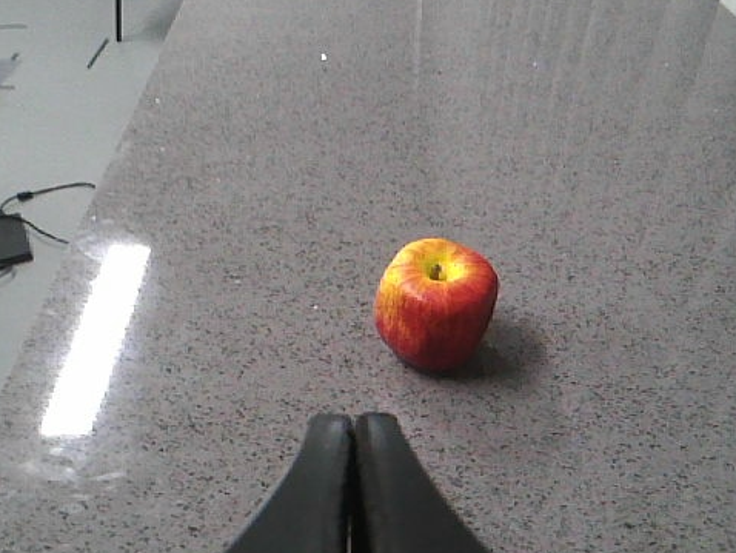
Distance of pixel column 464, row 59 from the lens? About 32 in.
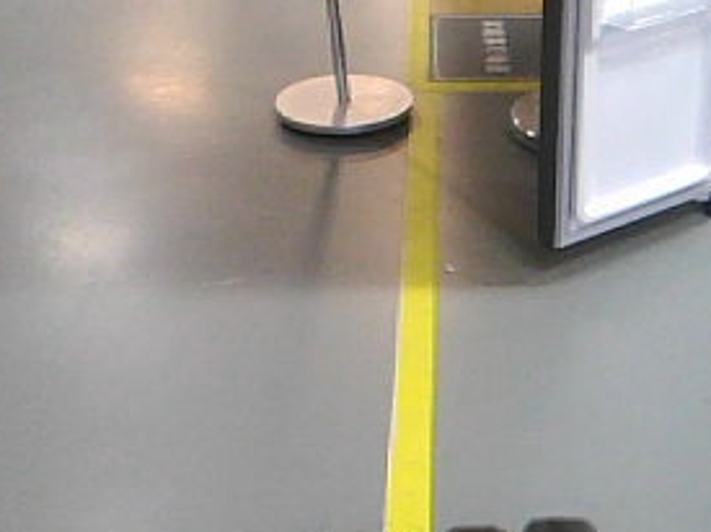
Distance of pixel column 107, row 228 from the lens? About 93 in.
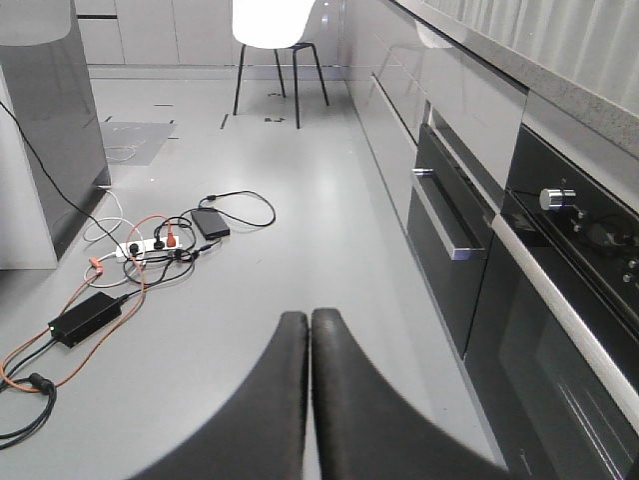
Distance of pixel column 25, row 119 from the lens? About 59 in.
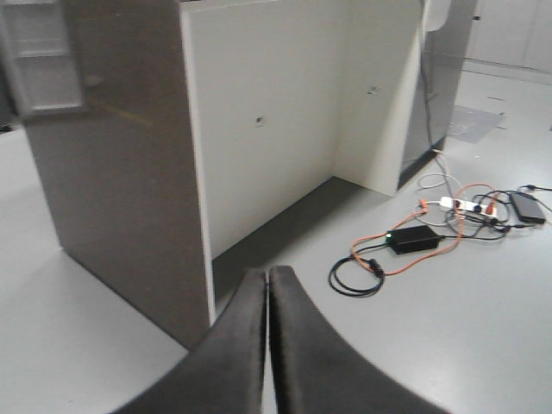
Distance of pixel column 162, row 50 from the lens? About 30 in.
